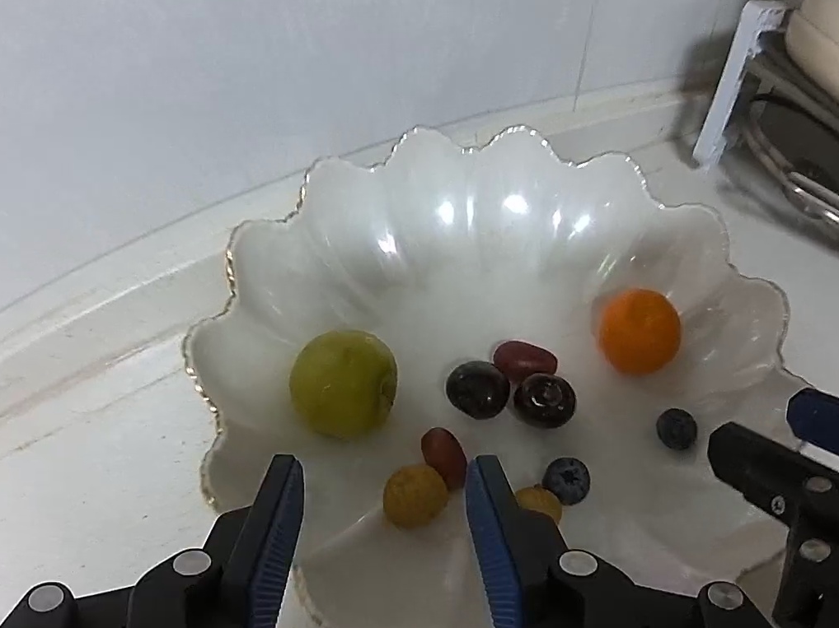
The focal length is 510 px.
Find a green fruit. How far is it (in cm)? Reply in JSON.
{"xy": [341, 383], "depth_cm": 20.9}
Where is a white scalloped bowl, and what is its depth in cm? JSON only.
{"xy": [472, 225], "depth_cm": 29.1}
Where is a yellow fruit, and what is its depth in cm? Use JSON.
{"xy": [416, 495], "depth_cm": 20.6}
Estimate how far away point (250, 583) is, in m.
0.075
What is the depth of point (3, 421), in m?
0.254
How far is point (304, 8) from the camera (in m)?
0.198
